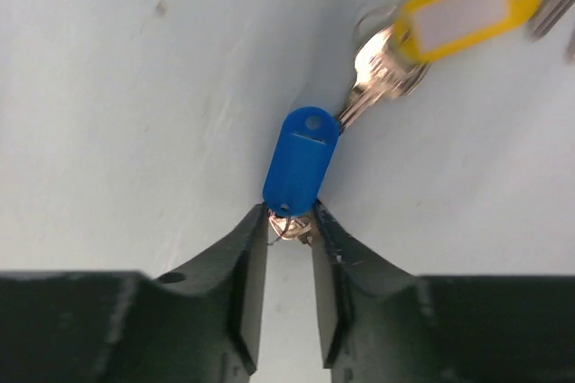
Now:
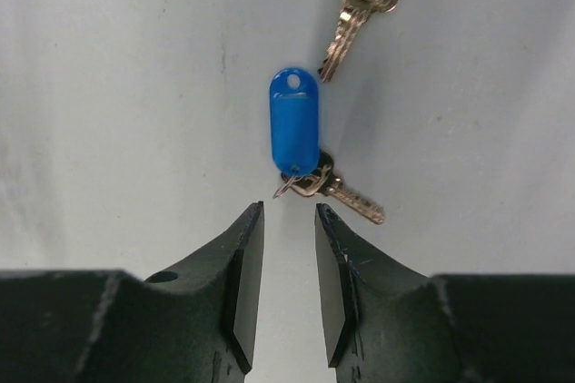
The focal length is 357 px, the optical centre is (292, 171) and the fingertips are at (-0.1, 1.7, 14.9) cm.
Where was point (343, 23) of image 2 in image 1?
[358, 92]
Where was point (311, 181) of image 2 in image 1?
[295, 225]
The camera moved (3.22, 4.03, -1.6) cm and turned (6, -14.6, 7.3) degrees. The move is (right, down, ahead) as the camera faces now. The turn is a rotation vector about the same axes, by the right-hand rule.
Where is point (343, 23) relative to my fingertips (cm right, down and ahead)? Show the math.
In image 1: (358, 92)
Lens distortion: small
Without the rotation = (358, 92) rotated by (-6, 14.6, -7.3) degrees = (447, 112)
Shift in x = 447 - 343 = 104 px
Pixels from centre = 447 - 292 = 155 px
Depth = (focal length × move right - pixels from centre × move ahead) / shift = (357 × 3.22 - 155 × (-1.6)) / 104 = (1149.54 - (-248)) / 104 = 1397.54 / 104 = 13.4 cm
Right of the camera = (x - centre x) × depth / focal length = (343 - 292) × 13.4 / 357 = 1.9 cm
Down from the camera = (y - centre y) × depth / focal length = (23 - 171) × 13.4 / 357 = -5.6 cm
From the fingertips = (right, down, depth) - fingertips = (1.9, -5.6, 13.4) - (-0.1, 1.7, 14.9) = (2.0, -7.3, -1.5) cm
Between the fingers? no
